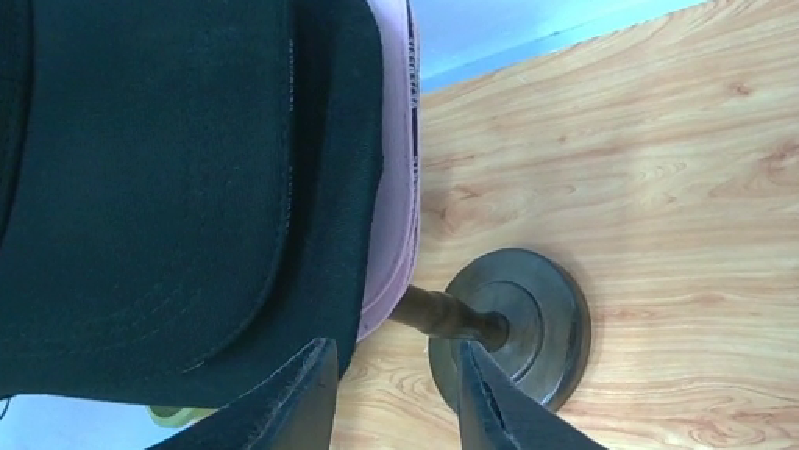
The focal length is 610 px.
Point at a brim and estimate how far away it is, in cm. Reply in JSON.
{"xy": [181, 249], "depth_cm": 17.0}
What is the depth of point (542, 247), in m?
0.536
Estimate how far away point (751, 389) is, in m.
0.397
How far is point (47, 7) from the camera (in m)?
0.173
